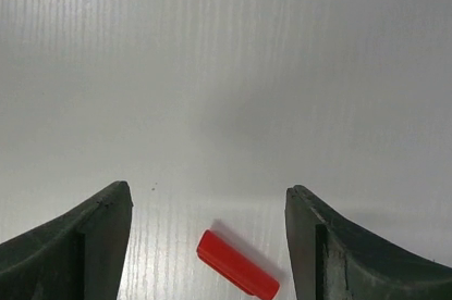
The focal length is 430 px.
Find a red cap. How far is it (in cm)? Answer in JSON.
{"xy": [215, 251], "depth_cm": 19.3}
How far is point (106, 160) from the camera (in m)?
0.206
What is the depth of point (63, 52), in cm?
20.5
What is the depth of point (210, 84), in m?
0.195
